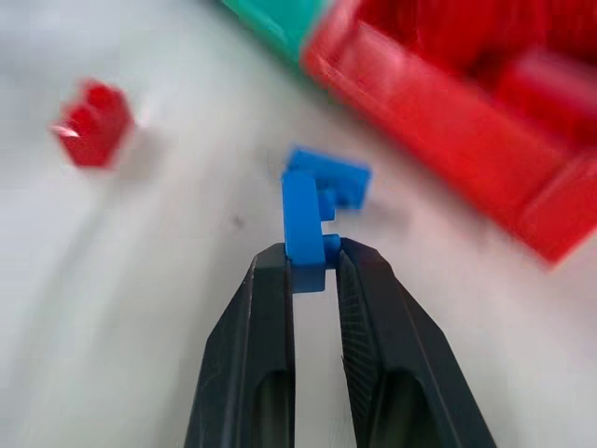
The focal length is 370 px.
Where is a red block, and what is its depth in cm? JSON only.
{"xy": [91, 126], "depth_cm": 14.6}
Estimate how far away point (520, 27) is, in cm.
14.1
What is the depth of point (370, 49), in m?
0.141
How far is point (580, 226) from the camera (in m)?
0.100
